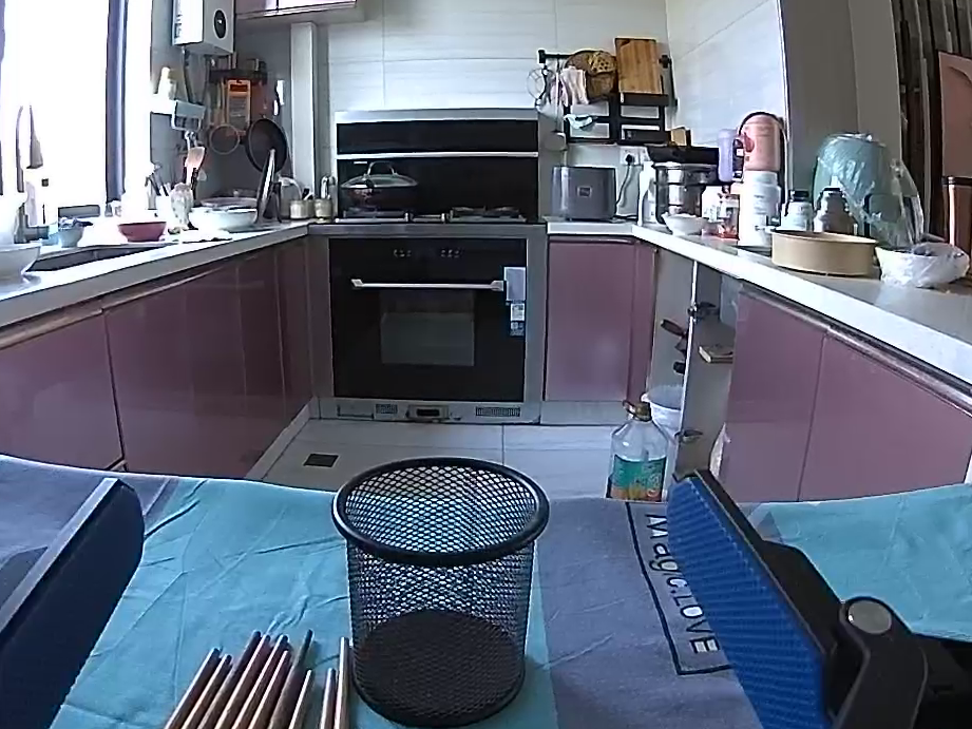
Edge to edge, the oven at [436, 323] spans 79.5 cm.
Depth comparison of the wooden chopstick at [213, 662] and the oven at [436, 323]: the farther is the oven.
